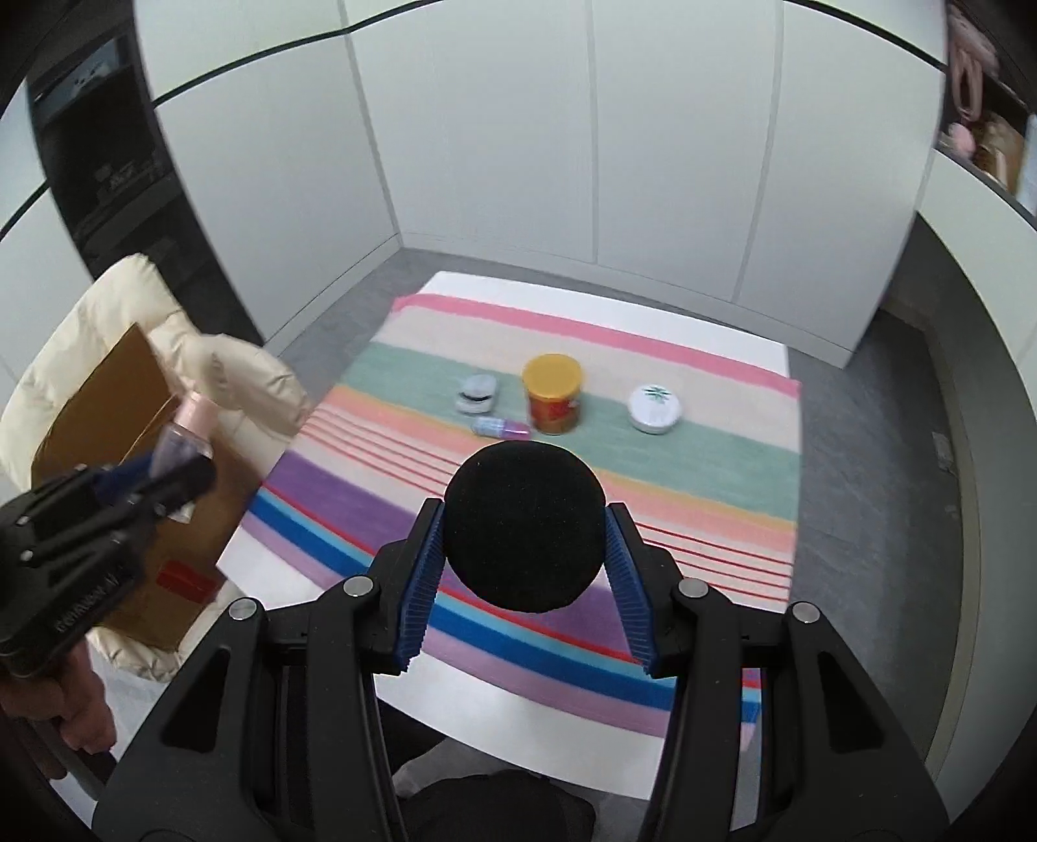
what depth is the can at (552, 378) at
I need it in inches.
15 in.
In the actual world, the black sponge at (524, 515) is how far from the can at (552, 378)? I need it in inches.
approx 10 in
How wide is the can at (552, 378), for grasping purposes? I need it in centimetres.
Around 5 cm across.
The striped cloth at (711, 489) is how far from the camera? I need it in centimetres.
Estimated at 35 cm.
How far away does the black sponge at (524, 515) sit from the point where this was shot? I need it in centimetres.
Depth: 12 cm.
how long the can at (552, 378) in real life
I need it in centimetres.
8 cm, roughly.
